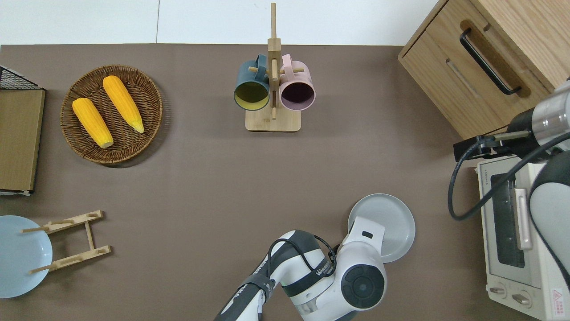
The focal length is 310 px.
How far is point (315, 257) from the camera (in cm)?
55.1
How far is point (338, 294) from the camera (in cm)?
49.9
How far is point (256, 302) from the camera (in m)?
0.458
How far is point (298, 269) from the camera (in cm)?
53.5
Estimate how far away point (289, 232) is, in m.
0.581
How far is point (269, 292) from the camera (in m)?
0.483
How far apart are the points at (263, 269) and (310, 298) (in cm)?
10.1
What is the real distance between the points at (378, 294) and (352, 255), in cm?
7.3
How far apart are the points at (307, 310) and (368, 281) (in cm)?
12.4
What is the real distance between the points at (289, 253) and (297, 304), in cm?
9.5
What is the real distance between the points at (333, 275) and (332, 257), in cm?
20.0
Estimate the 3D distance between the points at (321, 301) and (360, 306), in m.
0.067
